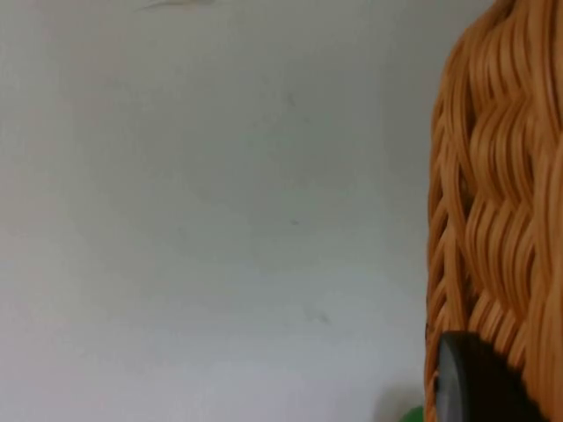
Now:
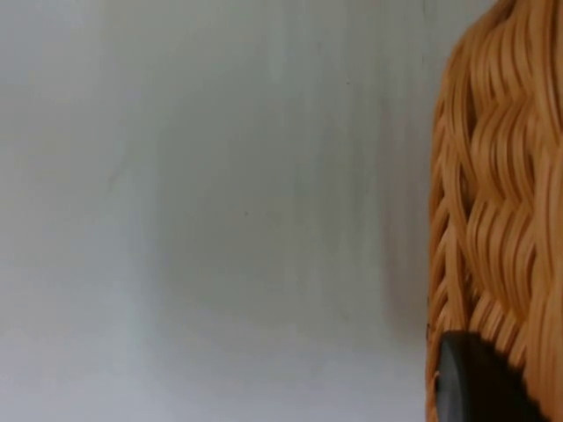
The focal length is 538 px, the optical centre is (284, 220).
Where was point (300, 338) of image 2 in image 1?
[143, 244]
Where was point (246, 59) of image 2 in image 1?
[107, 43]
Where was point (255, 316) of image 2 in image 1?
[106, 223]
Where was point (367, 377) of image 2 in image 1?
[198, 282]
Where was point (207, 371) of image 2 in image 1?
[66, 257]
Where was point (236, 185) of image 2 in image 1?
[95, 128]
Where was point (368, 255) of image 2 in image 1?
[201, 191]
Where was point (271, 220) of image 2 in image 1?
[122, 156]
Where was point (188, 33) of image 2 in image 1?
[65, 24]
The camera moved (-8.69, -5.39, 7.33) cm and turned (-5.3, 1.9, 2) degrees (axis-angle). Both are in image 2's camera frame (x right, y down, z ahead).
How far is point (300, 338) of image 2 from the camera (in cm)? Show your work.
Same point in image 1: (143, 244)
Lens distortion: small
Corrected for the turn = (143, 244) rotated by (5.3, -1.9, -2) degrees = (124, 199)
Parallax in x = 124 - 300 = -176 px
Pixels from centre = 124 - 284 = -160 px
Depth = (focal length * move right - pixels from centre * move ahead) / parallax = (538 * (-8.69) - (-160) * 7.33) / (-176) = (-4675.22 - (-1172.8)) / (-176) = -3502.42 / (-176) = 19.9 cm
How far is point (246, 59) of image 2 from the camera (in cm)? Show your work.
Same point in image 1: (107, 43)
Lens distortion: small
Corrected for the turn = (107, 43) rotated by (5.3, -1.9, -2) degrees = (73, -10)
Parallax in x = 73 - 246 = -173 px
Pixels from centre = 73 - 284 = -211 px
Depth = (focal length * move right - pixels from centre * move ahead) / parallax = (538 * (-8.69) - (-211) * 7.33) / (-173) = (-4675.22 - (-1546.63)) / (-173) = -3128.59 / (-173) = 18.1 cm
